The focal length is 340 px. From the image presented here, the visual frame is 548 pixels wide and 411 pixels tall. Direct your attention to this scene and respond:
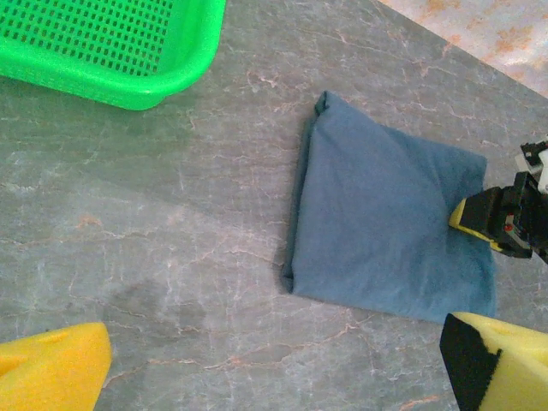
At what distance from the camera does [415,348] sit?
0.37m

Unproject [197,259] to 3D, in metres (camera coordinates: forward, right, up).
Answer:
(0.316, -0.068, -0.050)

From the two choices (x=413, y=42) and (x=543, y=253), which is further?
(x=413, y=42)

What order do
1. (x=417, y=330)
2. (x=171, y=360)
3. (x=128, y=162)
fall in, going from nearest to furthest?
1. (x=171, y=360)
2. (x=128, y=162)
3. (x=417, y=330)

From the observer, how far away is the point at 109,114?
0.32 m

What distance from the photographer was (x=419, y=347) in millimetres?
376

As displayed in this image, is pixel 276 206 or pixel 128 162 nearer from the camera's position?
pixel 128 162

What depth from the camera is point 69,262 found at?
279 millimetres

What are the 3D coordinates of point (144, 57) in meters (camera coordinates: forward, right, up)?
(0.340, -0.128, 0.151)

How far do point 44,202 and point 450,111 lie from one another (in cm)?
51.9

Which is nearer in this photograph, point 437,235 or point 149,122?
point 149,122

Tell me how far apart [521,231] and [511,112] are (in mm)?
306

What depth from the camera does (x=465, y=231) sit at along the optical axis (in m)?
0.40

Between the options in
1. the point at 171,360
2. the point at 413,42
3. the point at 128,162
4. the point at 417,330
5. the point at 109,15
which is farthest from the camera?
the point at 413,42

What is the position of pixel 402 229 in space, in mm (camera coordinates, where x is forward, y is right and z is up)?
(406, 160, -27)

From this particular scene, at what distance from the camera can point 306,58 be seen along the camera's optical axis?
0.42 meters

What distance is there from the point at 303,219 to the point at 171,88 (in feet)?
0.62

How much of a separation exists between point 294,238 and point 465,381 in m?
0.27

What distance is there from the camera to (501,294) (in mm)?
438

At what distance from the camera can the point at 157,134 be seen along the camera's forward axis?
331 mm

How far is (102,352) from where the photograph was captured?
3.41 inches

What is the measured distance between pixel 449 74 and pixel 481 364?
54.2 centimetres

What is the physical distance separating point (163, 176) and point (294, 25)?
0.860 ft
